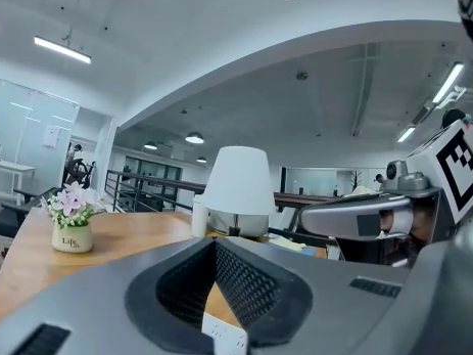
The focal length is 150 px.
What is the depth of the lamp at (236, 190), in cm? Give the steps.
Real size ~ 17.8 cm
Edges: (203, 196), (271, 184)
Apparent size = sqrt((271 - 203)**2 + (196 - 184)**2) = 69 px
Depth = focal length * real size / apparent size = 150 * 17.8 / 69 = 38.7 cm
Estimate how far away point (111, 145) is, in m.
3.44
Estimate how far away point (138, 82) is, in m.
3.24
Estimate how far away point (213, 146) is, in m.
5.81
